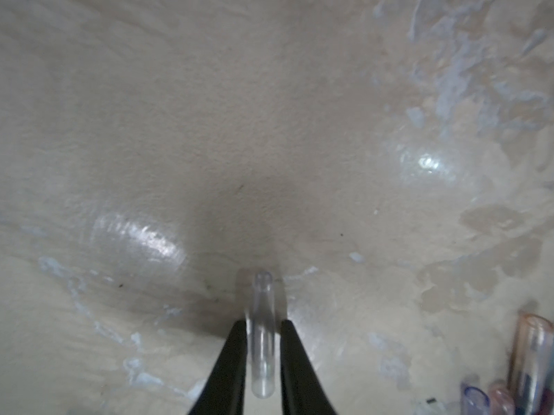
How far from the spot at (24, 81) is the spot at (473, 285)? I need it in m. 0.179 meters
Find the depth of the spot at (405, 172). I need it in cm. 8.9 centimeters
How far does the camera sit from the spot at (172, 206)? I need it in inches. 3.1 inches
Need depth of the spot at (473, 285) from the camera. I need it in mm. 108 millimeters
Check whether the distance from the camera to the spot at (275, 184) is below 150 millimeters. yes
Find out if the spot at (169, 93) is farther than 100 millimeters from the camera no
